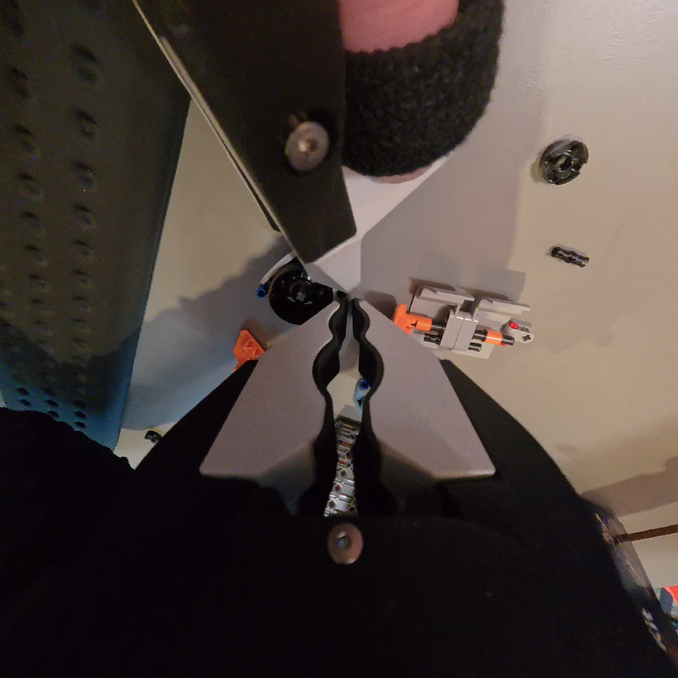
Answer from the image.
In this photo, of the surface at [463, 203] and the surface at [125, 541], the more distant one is the surface at [463, 203].
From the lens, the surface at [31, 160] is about 13.9 centimeters away.
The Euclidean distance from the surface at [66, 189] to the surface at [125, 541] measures 16.5 centimeters.
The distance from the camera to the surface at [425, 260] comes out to 16.1 centimeters.
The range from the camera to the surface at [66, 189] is 14.6 centimeters.
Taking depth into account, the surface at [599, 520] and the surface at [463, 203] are 31.6 centimeters apart.
